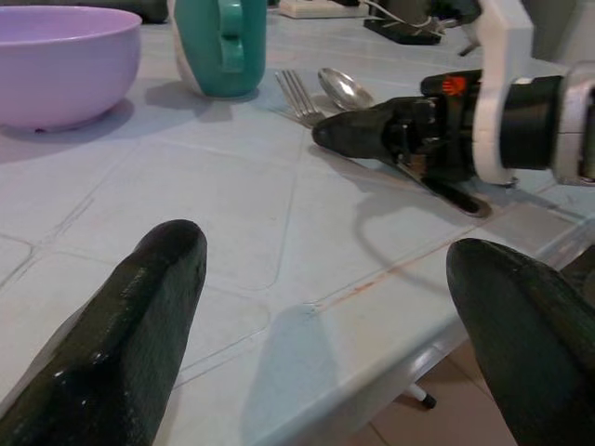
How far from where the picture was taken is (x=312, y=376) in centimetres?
13.3

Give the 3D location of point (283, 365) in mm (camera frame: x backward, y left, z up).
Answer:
(-135, 7, -52)

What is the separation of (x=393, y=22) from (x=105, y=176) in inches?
26.00

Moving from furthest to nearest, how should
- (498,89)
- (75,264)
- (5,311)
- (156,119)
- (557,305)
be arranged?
(156,119), (498,89), (75,264), (5,311), (557,305)

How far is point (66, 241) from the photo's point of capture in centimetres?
17.6

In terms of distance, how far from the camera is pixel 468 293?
92 millimetres

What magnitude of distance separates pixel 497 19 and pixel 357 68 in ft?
0.92

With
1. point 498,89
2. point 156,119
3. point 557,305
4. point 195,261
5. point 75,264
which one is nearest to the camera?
point 557,305

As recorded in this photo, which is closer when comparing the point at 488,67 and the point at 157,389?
the point at 157,389

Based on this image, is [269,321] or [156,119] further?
[156,119]

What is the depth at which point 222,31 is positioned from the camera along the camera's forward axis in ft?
0.90

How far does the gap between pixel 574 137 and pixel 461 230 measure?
67 mm

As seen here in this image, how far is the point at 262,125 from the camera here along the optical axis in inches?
11.49

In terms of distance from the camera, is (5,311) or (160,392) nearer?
(160,392)

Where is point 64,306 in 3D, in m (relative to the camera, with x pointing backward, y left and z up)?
(-0.147, 0.093, -0.034)

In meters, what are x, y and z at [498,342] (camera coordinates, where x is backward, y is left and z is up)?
(-0.078, -0.041, -0.025)

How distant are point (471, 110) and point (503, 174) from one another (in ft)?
0.13

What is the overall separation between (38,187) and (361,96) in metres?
0.24

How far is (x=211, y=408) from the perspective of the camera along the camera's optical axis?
0.12 meters

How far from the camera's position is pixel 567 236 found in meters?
0.21

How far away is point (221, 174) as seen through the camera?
233 millimetres

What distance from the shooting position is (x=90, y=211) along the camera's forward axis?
195mm
